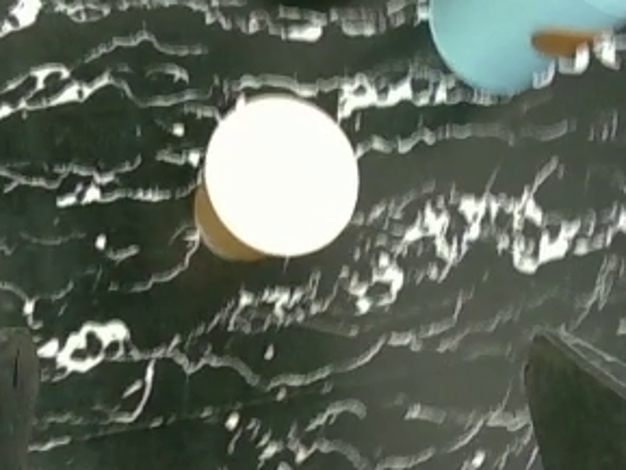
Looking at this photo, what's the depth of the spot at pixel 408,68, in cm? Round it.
I'd estimate 63 cm.
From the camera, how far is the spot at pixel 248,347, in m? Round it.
Approximately 0.54 m.
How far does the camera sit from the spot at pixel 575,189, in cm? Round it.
About 65 cm from the camera.
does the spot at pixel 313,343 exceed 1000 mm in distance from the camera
no
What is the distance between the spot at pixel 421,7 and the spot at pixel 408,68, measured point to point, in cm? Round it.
That's roughly 5 cm.
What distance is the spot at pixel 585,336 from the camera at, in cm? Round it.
Approximately 63 cm.
